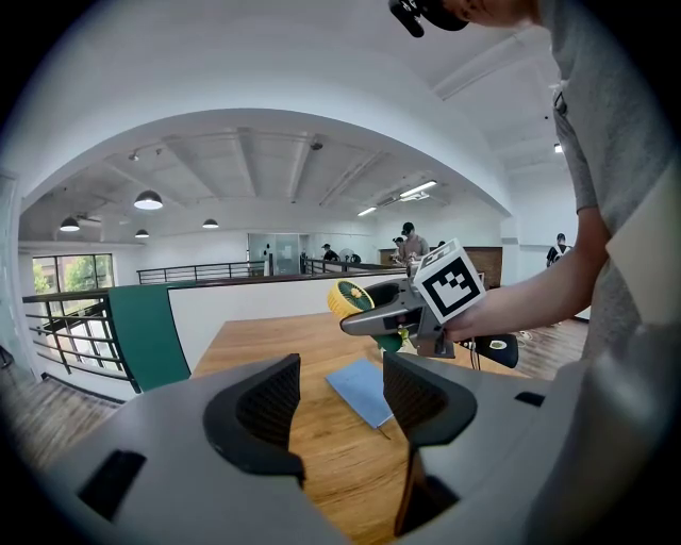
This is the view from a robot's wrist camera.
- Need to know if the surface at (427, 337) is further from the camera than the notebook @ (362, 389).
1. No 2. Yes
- 1.
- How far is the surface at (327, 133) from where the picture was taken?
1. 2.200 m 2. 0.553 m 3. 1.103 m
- 3.
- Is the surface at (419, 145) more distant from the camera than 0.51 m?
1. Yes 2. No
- 1.
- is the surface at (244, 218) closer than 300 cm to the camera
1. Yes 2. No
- 2.
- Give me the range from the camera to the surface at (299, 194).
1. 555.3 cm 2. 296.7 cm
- 1.
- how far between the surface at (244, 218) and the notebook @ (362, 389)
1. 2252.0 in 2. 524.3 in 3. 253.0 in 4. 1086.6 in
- 3.
